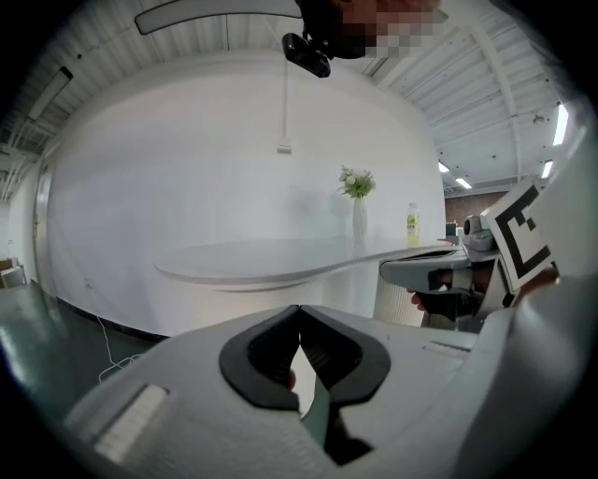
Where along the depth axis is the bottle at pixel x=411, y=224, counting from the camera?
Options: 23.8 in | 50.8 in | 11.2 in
23.8 in
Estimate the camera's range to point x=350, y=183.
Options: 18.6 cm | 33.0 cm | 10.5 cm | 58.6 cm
58.6 cm
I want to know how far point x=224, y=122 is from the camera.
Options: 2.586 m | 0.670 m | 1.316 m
0.670 m
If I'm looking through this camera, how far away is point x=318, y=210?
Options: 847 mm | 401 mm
847 mm
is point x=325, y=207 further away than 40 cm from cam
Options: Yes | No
Yes
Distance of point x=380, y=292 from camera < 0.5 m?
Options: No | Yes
No
